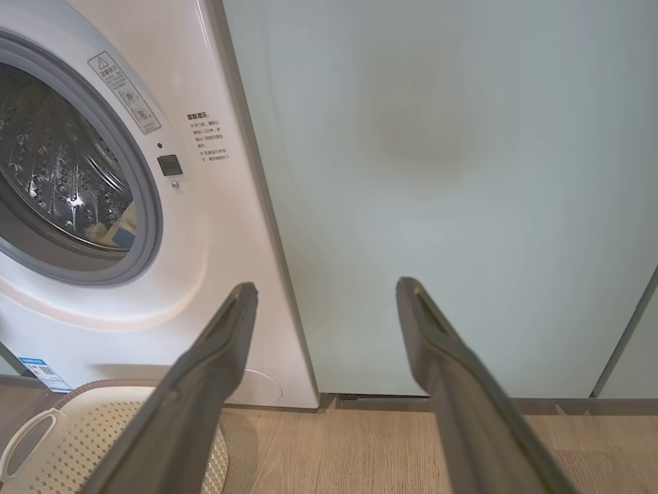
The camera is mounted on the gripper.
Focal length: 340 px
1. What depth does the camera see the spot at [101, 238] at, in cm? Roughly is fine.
Approximately 62 cm.
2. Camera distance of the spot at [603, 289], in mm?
Approximately 389 mm.
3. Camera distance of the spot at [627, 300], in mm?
Approximately 393 mm.
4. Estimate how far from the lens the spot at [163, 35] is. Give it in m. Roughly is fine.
Approximately 0.29 m.
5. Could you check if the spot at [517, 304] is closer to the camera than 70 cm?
Yes.
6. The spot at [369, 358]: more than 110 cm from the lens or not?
No.
